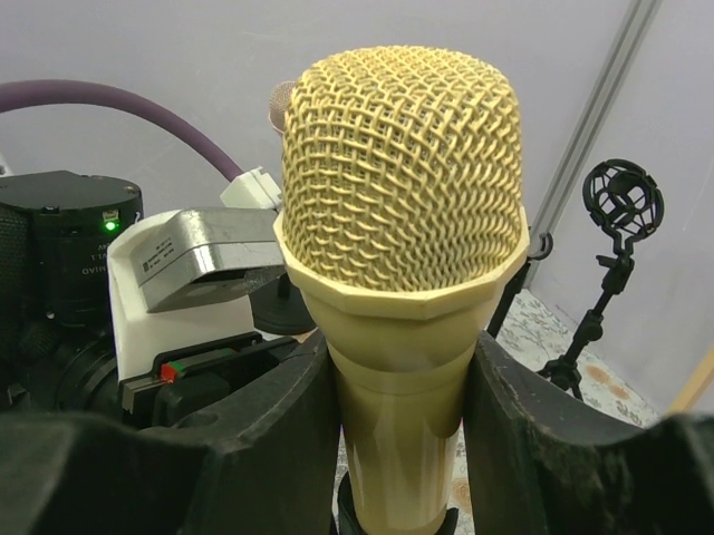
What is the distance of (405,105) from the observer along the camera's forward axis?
7.3 cm

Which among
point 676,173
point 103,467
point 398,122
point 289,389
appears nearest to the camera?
point 103,467

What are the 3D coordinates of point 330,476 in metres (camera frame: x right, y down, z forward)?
(-0.006, 0.051, 0.118)

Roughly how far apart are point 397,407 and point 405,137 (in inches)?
2.33

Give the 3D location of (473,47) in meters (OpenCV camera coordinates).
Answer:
(0.164, -0.308, 0.662)

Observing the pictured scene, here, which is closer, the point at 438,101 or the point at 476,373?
the point at 438,101

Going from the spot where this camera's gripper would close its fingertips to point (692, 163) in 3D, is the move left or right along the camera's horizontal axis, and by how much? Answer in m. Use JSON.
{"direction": "right", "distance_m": 0.457}

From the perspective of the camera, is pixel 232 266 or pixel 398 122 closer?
pixel 398 122

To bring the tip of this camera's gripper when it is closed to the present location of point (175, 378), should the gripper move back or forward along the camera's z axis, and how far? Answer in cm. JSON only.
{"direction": "forward", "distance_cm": 2.4}

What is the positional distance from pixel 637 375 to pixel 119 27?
0.815 metres

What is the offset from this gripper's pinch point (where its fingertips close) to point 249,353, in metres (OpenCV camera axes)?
(-0.056, 0.015, 0.049)

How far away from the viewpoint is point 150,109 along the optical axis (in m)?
0.180

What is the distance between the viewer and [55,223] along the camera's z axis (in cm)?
20.1

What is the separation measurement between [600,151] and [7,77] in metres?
0.802

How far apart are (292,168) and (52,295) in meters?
0.173

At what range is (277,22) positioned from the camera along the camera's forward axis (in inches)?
22.56

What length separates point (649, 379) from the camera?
2.243 feet

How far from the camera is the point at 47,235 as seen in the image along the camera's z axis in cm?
20.2

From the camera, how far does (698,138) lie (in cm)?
62.4

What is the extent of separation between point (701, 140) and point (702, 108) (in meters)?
0.045

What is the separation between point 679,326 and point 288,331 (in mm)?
545

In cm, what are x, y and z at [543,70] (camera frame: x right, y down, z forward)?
(28.6, -30.2, 71.4)

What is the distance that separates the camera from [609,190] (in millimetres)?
491

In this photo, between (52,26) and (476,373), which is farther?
(52,26)

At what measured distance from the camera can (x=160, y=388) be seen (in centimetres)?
17.3

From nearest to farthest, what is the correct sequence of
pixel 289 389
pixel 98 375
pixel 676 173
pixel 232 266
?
pixel 289 389
pixel 232 266
pixel 98 375
pixel 676 173

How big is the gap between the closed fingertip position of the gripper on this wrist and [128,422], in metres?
0.101
